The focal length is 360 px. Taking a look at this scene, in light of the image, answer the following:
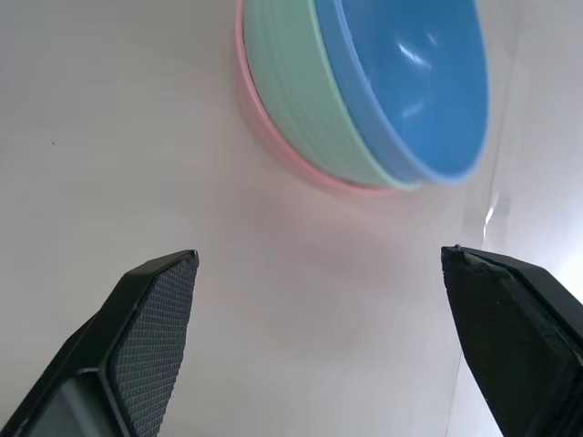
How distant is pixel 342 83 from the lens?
0.123m

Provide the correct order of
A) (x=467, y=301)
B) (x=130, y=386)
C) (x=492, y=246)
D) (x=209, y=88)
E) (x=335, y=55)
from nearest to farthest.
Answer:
1. (x=130, y=386)
2. (x=467, y=301)
3. (x=335, y=55)
4. (x=209, y=88)
5. (x=492, y=246)

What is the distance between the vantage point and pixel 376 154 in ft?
0.445

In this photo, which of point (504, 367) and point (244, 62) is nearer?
point (504, 367)

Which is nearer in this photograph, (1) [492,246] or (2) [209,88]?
(2) [209,88]

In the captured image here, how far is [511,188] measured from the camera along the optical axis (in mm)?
322

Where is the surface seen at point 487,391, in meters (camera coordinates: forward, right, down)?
(0.078, 0.044, 0.038)

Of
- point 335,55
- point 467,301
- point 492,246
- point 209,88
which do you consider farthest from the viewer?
point 492,246

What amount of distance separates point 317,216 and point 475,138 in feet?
0.320

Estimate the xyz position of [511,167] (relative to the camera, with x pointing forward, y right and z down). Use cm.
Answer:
(32.3, 20.4, -4.6)

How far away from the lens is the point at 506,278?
0.237 ft

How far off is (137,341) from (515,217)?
0.350m

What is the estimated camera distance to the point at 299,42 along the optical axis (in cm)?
12.9

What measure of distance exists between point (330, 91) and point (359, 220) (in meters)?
0.118

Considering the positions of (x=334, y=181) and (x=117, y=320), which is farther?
(x=334, y=181)

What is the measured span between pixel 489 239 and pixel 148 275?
0.304 m

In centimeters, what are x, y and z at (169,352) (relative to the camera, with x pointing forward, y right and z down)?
(7.9, -2.6, 3.0)

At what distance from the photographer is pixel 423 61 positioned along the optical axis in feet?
0.714

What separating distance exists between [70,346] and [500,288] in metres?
0.082

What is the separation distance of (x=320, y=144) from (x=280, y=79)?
32mm

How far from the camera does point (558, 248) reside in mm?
358

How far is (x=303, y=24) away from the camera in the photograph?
0.122 m

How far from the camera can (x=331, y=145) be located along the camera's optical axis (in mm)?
150
